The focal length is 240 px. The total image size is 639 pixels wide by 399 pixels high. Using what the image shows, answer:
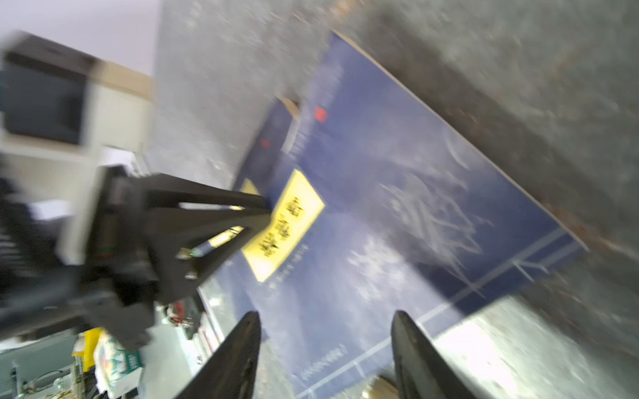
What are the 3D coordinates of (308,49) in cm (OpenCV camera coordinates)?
(-0.8, -10.8, 18.1)

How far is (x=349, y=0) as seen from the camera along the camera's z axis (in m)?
0.153

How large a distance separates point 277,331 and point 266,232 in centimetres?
7.1

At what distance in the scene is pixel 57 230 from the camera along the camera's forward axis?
0.140 m

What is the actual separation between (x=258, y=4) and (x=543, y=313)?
28.8cm

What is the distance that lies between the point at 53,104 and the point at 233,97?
0.598ft

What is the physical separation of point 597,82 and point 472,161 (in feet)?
0.157

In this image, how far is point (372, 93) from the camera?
0.130 meters

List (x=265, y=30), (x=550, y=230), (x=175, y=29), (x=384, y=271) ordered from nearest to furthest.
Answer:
(x=550, y=230) → (x=384, y=271) → (x=265, y=30) → (x=175, y=29)

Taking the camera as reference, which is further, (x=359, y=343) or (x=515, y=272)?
(x=359, y=343)

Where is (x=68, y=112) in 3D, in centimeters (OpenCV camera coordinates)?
(-9.8, -3.2, 9.6)

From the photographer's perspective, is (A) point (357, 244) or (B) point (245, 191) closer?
(A) point (357, 244)

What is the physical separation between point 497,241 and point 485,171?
0.088 ft

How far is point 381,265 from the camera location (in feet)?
0.427

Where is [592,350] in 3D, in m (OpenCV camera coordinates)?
(0.104, 0.054, 0.093)

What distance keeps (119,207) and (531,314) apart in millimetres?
221

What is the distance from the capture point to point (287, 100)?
0.191 meters

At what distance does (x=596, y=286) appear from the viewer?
0.296ft

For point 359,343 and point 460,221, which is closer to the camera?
point 460,221

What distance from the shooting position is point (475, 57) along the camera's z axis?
4.29 inches

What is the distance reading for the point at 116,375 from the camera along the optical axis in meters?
0.553

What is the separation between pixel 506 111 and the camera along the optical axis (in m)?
0.103

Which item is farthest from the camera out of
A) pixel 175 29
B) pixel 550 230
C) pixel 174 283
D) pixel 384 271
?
pixel 175 29
